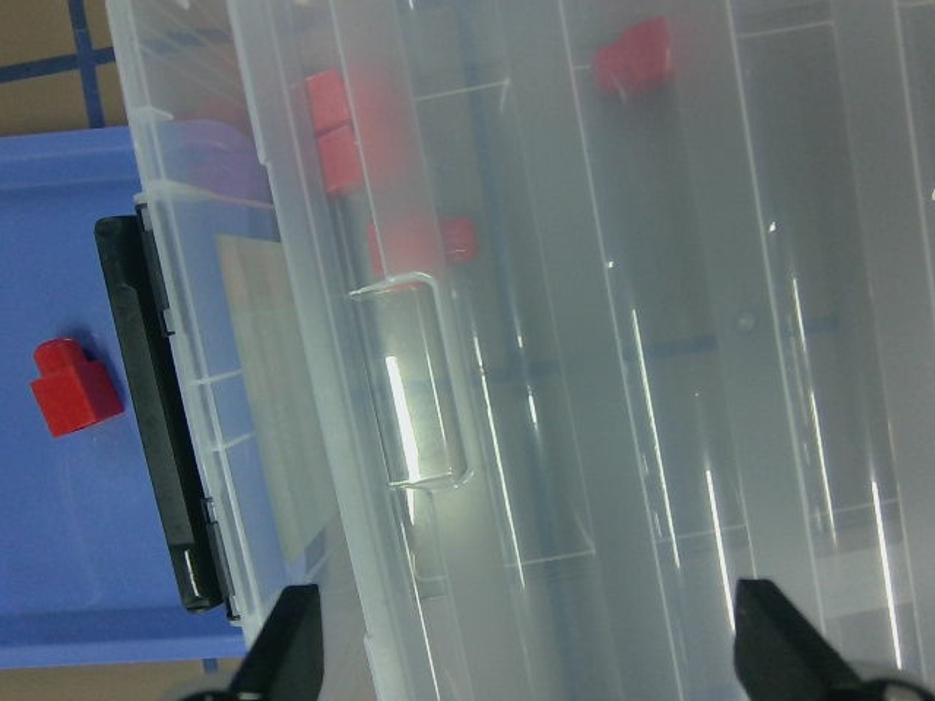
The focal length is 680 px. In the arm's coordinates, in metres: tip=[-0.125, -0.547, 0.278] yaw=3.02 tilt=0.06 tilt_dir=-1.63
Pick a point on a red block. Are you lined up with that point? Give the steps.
Red block: pixel (76, 395)
Spot straight below the gripper: (496, 421)
Offset right in the image ≈ -0.253 m
Offset up in the image ≈ 0.026 m
Image right, in the arm's axes = (cos(yaw), sin(yaw)) = (cos(3.02), sin(3.02)) = (-0.993, 0.121)
Image up, in the arm's axes = (-sin(yaw), cos(yaw)) = (-0.121, -0.993)
Move = offset right × image right + offset up × image up = -0.253 × (-0.993, 0.121) + 0.026 × (-0.121, -0.993) = (0.248, -0.056) m
Target = tip + move = (-0.125, -0.547) + (0.248, -0.056) = (0.123, -0.603) m
Distance to move = √(0.248² + (-0.056)²) = 0.254 m
Lined up (within 0.02 m)? 0.254 ≥ 0.02, so no
